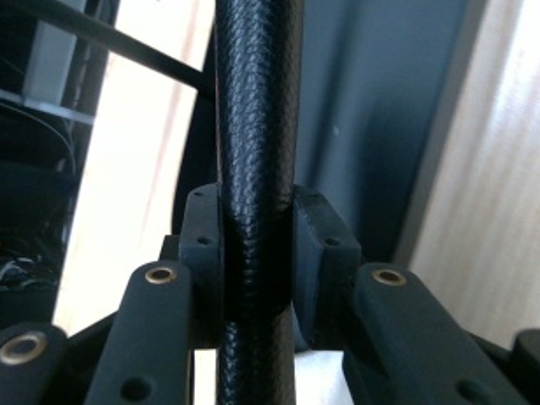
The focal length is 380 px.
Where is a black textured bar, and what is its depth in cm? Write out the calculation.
Position in the image: (258, 7)
Opposite edges: (221, 193), (291, 193)
Size in the image = 291 - 221 = 70 px
Real size: about 1.8 cm
Depth = focal length * real size / size in the image = 380 * 1.8 / 70 = 9.8 cm
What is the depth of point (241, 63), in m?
0.09
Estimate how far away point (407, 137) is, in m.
0.19
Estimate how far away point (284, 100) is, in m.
0.09
